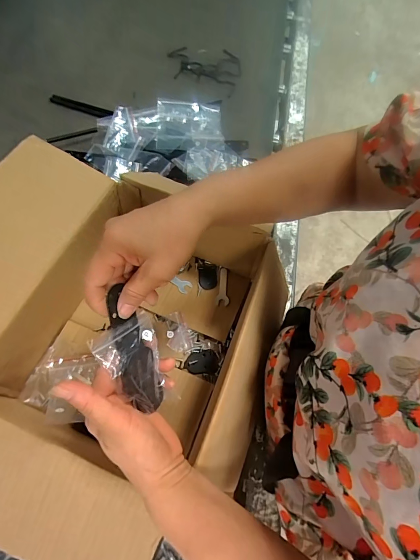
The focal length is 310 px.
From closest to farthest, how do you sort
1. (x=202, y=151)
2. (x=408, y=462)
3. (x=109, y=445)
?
(x=408, y=462), (x=109, y=445), (x=202, y=151)

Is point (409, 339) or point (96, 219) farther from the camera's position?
point (96, 219)

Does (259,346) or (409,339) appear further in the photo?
(259,346)

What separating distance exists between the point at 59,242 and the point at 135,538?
320mm

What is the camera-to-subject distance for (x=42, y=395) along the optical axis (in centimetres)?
40.7

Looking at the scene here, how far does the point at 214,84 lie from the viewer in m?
0.780

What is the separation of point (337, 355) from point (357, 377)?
0.022 metres

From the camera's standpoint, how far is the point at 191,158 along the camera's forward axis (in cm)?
62.3

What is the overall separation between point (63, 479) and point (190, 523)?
0.413 feet

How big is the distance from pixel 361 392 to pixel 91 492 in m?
0.247

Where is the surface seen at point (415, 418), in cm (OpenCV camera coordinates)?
(11.4, 7.7, 17.2)

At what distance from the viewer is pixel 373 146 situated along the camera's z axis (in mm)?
284

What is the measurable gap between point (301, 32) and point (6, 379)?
1184mm

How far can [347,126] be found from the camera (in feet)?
8.141

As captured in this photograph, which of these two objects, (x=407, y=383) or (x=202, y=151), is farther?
(x=202, y=151)

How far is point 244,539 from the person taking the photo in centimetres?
23.9

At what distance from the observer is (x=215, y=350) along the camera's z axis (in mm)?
459

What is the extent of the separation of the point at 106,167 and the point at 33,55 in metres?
0.461

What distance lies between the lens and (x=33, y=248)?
14.74 inches

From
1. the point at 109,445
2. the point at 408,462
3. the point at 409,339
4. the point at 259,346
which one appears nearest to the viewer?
the point at 408,462

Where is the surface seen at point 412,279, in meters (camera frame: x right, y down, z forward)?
(0.130, 0.000, 0.197)

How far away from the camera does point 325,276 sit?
5.222 feet

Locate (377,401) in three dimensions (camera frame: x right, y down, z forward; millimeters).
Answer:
(104, 75, 192)
